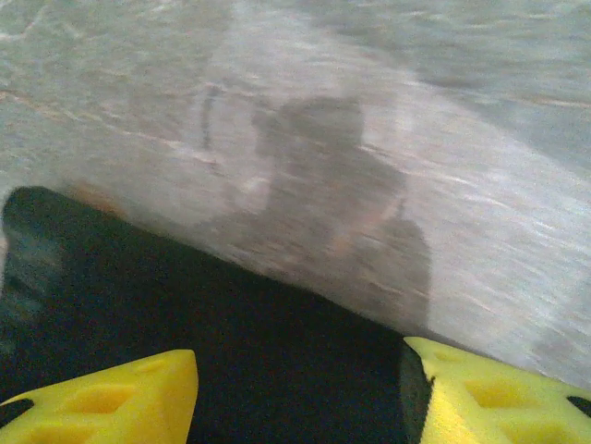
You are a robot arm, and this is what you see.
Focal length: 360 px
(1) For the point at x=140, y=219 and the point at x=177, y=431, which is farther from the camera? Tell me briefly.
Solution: The point at x=140, y=219 is the farther one.
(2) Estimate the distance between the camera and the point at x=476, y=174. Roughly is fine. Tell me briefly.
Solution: Close to 10 cm.
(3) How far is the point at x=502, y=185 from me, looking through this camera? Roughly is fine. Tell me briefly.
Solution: That's 10 cm.
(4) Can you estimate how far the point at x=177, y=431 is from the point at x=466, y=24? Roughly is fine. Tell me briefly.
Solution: About 12 cm.
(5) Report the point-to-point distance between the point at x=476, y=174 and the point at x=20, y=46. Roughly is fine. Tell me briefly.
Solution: ~12 cm
